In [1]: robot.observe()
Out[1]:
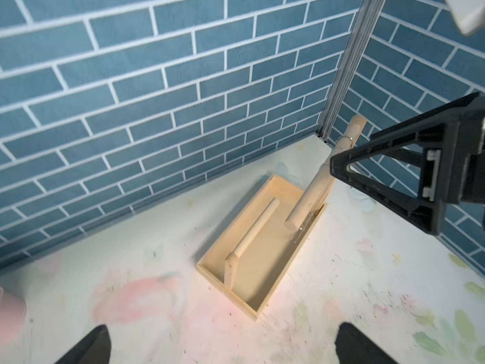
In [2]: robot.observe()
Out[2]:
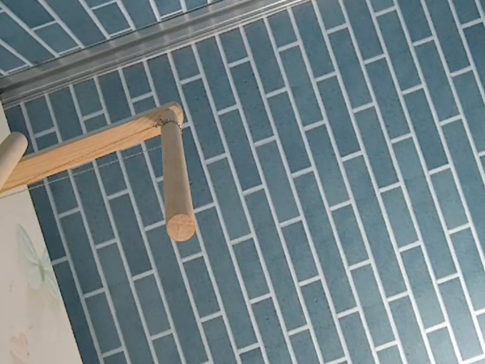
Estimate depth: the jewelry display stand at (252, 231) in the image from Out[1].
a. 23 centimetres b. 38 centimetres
b
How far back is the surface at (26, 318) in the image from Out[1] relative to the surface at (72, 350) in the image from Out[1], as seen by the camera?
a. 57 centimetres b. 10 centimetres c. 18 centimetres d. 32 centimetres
d
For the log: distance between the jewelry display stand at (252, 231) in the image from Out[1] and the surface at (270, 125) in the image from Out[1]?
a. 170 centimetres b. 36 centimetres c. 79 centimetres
b
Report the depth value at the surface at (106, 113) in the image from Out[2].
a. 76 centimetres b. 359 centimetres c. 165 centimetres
a
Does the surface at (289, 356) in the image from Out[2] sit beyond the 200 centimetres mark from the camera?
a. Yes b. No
b
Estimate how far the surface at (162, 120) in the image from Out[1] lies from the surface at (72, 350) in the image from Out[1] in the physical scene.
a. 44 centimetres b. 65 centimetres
a
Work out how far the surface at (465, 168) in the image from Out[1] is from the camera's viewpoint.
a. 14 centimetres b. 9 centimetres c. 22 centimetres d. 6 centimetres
a
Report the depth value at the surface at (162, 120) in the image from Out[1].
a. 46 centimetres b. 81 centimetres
a
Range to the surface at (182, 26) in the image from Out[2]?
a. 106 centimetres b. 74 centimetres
b
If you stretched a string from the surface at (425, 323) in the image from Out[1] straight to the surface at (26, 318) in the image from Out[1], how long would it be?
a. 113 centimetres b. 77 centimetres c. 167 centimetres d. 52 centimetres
b
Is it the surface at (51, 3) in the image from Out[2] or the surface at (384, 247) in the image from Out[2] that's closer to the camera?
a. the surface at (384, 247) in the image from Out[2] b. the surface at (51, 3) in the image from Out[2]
b
